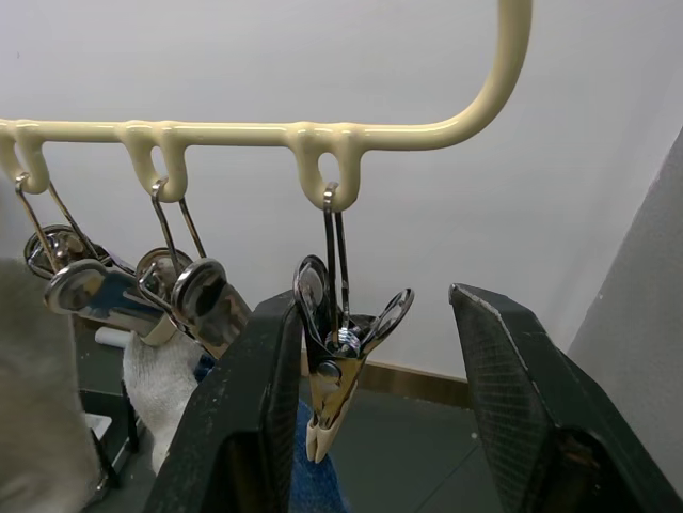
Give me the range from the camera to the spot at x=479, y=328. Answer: Roughly 0.089 m from the viewpoint.
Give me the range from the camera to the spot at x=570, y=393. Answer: Roughly 0.063 m from the viewpoint.
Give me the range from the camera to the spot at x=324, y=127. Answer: Roughly 0.121 m from the viewpoint.
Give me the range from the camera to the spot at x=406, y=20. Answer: Roughly 0.696 m from the viewpoint.
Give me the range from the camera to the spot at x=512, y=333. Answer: Roughly 0.074 m from the viewpoint.
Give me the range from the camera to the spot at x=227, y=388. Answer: Roughly 0.067 m from the viewpoint.
